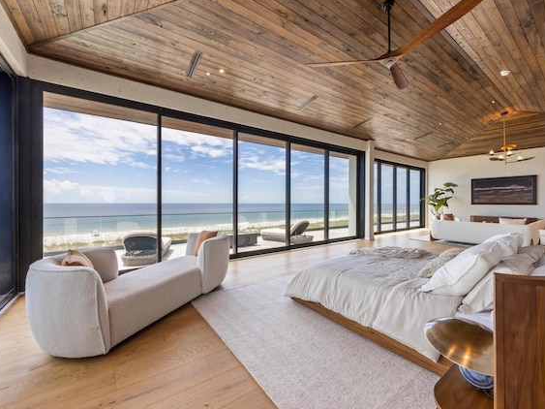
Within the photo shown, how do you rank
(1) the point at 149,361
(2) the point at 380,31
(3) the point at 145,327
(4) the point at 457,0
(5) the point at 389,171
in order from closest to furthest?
(1) the point at 149,361, (3) the point at 145,327, (4) the point at 457,0, (2) the point at 380,31, (5) the point at 389,171

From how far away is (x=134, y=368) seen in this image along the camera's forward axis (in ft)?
6.03

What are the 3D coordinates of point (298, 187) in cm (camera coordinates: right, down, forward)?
(65, -41, 633)

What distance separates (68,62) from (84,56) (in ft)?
0.94

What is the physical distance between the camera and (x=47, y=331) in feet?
6.21

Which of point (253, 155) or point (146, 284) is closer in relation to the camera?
point (146, 284)

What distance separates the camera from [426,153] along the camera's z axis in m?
9.31

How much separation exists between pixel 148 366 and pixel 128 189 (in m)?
2.97

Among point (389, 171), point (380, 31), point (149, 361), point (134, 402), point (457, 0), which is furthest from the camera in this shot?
point (389, 171)

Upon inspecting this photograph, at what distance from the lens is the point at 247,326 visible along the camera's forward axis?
7.90 ft

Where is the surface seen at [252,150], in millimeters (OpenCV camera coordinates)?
(-422, -1145, 5570)

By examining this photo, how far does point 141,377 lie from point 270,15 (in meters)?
3.65

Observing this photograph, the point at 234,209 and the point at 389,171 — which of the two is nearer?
the point at 234,209

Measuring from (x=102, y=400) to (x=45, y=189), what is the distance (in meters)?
3.04

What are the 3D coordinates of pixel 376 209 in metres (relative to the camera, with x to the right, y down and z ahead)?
(3.53, 0.18, 8.73)

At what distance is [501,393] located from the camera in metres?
0.76

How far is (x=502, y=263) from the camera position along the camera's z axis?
1827 mm

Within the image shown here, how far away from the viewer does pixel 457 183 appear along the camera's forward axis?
31.8 ft

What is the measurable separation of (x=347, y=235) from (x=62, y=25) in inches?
278

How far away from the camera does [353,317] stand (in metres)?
2.19

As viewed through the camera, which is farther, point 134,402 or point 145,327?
point 145,327

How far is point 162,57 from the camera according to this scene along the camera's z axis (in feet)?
11.6

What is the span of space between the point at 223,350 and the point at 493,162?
35.7 ft
